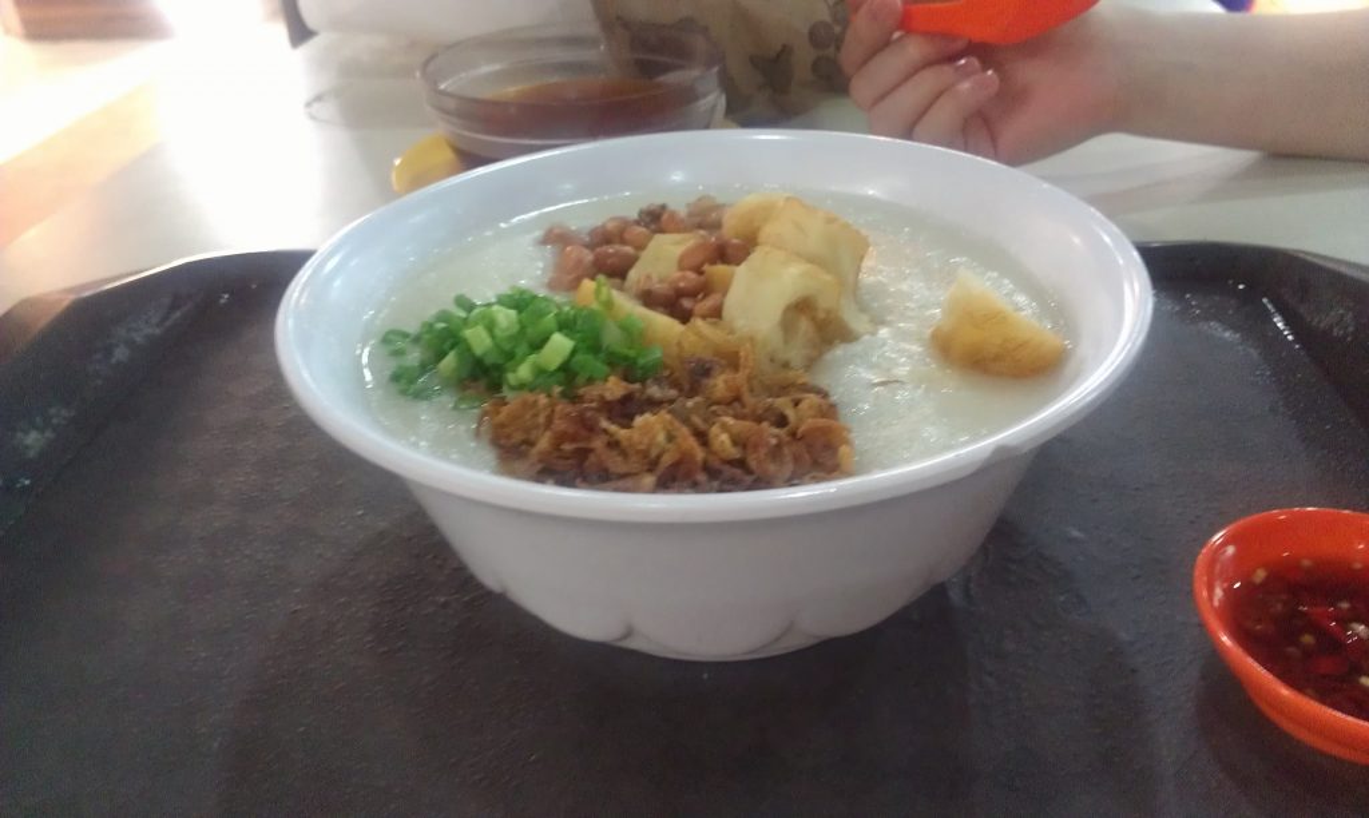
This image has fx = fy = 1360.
**Question:** Report the point-to-point distance between point <1040, 550> and the golden fried crouton @ <991, 333>. Use centimeters. Just the number.
**Answer:** 6

**Question:** Camera-to-chopped spring onion range (centimeters)? Just the number.
**Answer:** 32

**Question:** What's the distance between point <657, 672> and the bowl rim @ <761, 499> (centimeters)? Just the number.
**Answer:** 7

**Question:** In terms of distance from the camera, does the bowl rim @ <761, 499> exceed the golden fried crouton @ <991, 333>? (Y/N)
**Answer:** N

**Question:** depth from camera for point <1040, 550>
Use centimeters. Just the number.
**Answer:** 33

